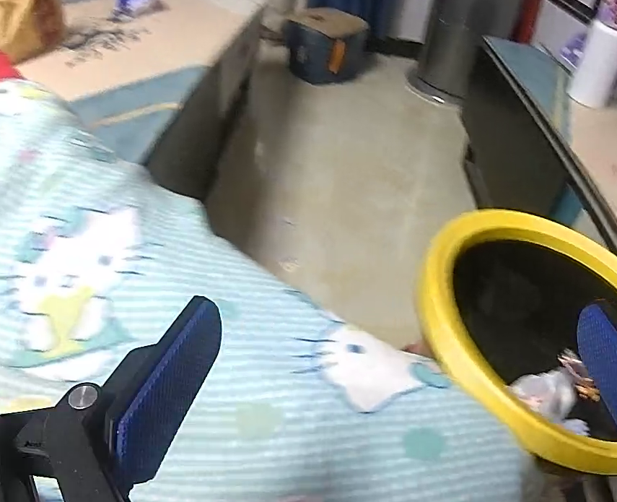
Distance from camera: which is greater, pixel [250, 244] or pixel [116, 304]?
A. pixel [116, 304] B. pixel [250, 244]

B

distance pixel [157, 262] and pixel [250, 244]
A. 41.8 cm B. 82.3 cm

B

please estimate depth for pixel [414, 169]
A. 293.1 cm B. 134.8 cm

B

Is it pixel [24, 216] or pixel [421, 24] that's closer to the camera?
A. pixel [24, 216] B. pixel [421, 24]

A

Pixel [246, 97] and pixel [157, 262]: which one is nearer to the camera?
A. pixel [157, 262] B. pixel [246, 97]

A

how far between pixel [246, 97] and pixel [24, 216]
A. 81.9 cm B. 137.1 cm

B

